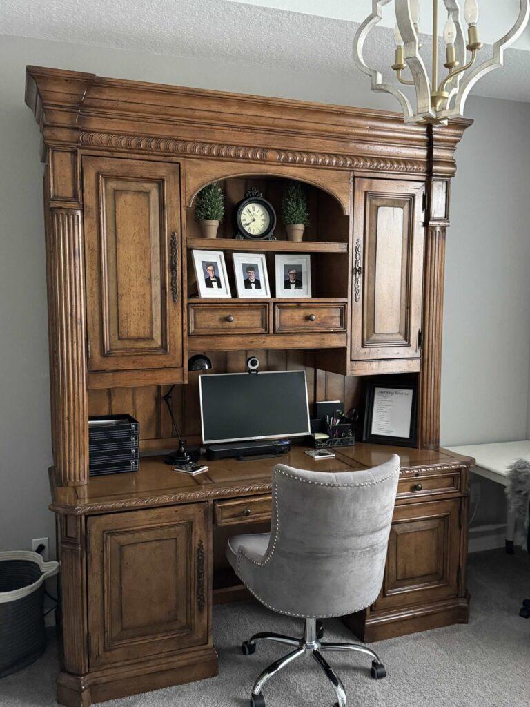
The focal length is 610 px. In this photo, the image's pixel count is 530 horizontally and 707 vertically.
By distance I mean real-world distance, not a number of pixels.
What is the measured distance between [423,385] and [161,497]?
143 centimetres

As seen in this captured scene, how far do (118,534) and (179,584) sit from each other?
0.35 meters

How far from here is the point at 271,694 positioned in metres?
2.41

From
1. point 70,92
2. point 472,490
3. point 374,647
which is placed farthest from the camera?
point 472,490

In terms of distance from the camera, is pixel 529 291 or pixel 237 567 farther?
pixel 529 291

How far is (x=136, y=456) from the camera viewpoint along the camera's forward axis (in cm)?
267

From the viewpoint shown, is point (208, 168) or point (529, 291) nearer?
point (208, 168)

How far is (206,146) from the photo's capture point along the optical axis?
257cm

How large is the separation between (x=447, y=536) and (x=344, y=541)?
3.09 feet

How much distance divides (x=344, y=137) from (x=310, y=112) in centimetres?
20

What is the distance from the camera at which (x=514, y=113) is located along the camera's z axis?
355cm

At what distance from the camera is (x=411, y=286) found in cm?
297

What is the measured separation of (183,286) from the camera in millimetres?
2602

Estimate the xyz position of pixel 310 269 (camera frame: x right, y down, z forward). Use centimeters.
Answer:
(23, -42, 306)

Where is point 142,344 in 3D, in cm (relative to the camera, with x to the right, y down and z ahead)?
(-51, -4, 255)

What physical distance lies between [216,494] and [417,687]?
1.12 metres

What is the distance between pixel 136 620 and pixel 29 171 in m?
1.95

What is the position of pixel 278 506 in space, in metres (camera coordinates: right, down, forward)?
(0.05, 0.55, 2.18)

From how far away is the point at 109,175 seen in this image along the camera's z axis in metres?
2.44

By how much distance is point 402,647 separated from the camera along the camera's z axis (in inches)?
108

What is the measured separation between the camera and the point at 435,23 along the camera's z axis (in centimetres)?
138

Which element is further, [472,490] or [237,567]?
[472,490]

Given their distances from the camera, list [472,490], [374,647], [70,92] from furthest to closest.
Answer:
[472,490] > [374,647] > [70,92]
